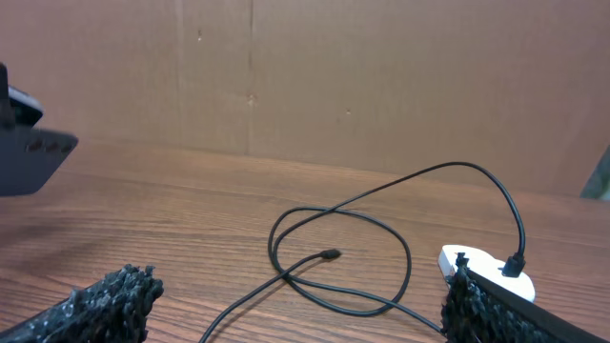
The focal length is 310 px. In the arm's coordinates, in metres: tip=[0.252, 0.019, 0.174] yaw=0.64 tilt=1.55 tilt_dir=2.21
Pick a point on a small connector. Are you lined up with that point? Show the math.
Small connector: pixel (516, 262)
Where the gripper would land, going straight down: below the picture
Offset right in the picture ≈ 0.206 m
Offset up in the picture ≈ 0.150 m
Picture right, in the arm's axes = (cos(yaw), sin(yaw)) = (cos(0.64), sin(0.64)) = (0.802, 0.597)
Picture up, in the arm's axes = (-sin(yaw), cos(yaw)) = (-0.597, 0.802)
Move = offset right * picture right + offset up * picture up = 0.206 * (0.802, 0.597) + 0.150 * (-0.597, 0.802) = (0.076, 0.243) m
New position = tip + move = (0.252, 0.019) + (0.076, 0.243) = (0.328, 0.262) m
Distance to move = sqrt(0.076^2 + 0.243^2) = 0.255 m
Lined up (within 0.02 m)? 0.255 >= 0.02, so no
